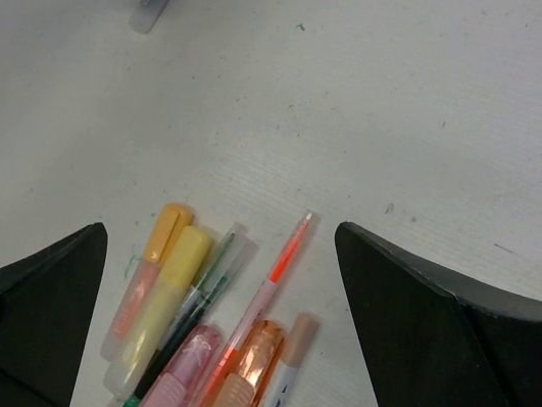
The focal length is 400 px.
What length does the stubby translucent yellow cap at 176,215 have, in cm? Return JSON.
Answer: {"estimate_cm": 4.7}
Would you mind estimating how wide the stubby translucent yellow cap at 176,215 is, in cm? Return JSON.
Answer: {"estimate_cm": 1.8}
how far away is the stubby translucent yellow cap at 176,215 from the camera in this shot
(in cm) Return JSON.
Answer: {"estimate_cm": 28.6}
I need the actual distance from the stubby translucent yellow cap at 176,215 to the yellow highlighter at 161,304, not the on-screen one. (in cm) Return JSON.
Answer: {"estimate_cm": 6.1}
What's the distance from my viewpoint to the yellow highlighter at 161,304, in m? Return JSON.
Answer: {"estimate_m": 0.267}
